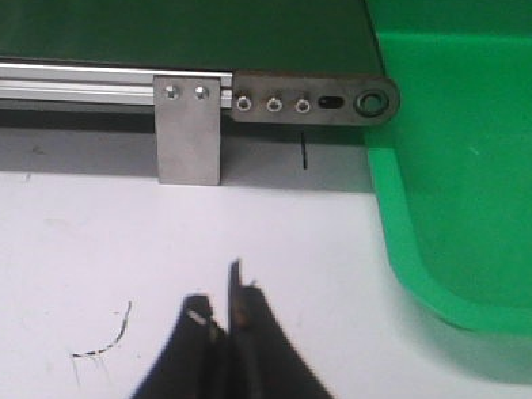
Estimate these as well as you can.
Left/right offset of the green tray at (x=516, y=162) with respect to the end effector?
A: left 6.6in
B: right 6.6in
B
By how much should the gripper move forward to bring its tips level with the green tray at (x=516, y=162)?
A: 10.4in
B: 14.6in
A
